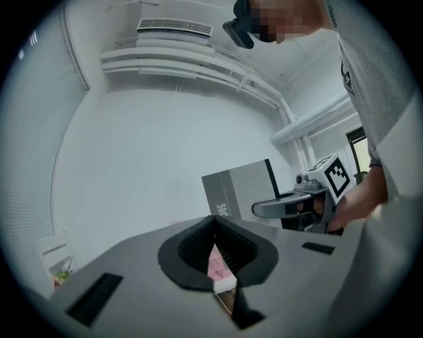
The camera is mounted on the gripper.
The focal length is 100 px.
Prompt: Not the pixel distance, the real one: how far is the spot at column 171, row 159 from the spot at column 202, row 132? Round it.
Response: 48 centimeters

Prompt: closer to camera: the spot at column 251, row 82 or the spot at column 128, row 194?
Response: The spot at column 128, row 194

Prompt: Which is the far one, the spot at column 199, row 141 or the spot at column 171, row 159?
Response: The spot at column 199, row 141

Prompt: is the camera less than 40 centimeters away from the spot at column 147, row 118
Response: No

